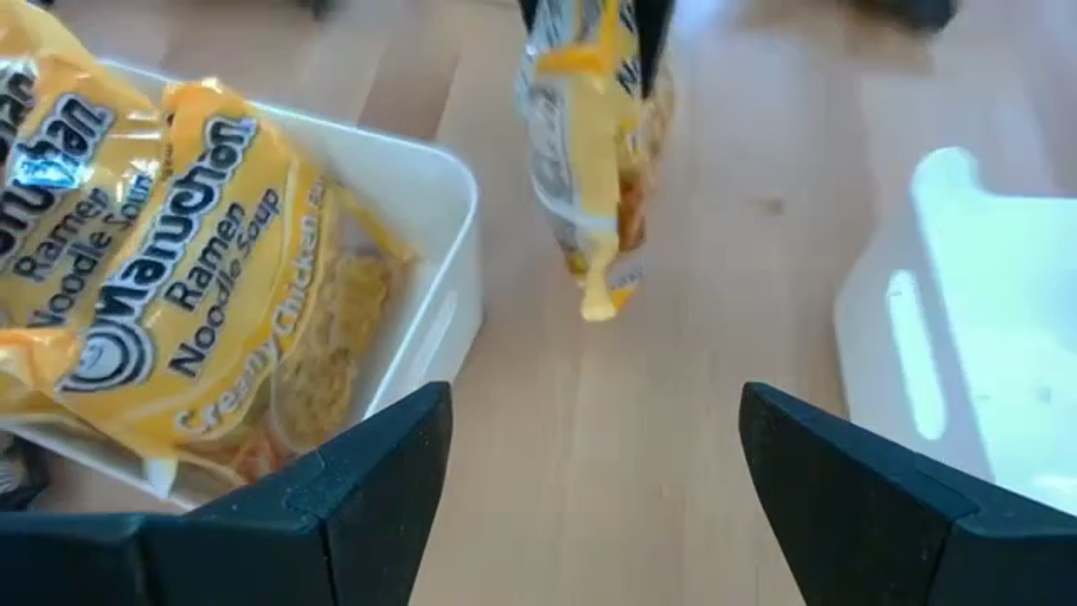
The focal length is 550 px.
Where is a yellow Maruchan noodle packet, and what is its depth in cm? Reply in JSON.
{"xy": [581, 59], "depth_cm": 15.7}
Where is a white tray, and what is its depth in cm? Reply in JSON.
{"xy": [409, 177], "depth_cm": 20.7}
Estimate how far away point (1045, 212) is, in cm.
20.3
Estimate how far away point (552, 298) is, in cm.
25.5
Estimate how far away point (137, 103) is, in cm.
19.2
